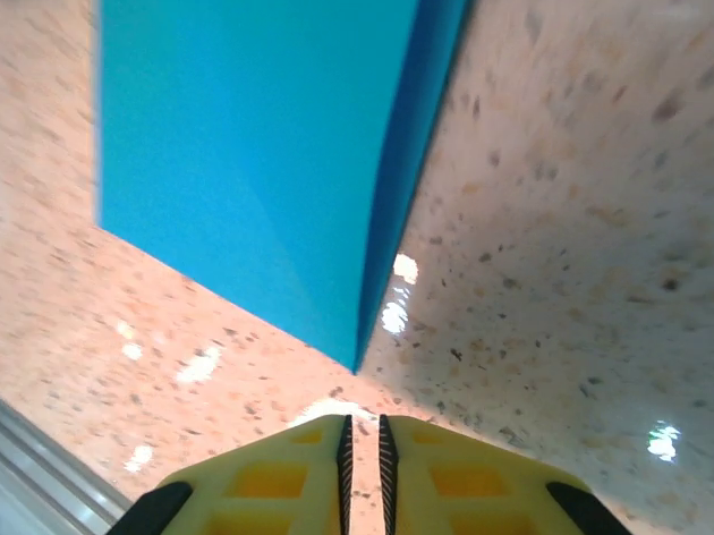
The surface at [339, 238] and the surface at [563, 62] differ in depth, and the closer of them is the surface at [563, 62].
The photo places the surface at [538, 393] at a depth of 8.8 centimetres.
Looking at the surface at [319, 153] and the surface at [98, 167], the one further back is the surface at [98, 167].
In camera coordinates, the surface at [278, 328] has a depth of 11.6 centimetres.
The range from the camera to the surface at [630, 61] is 6.5 centimetres.
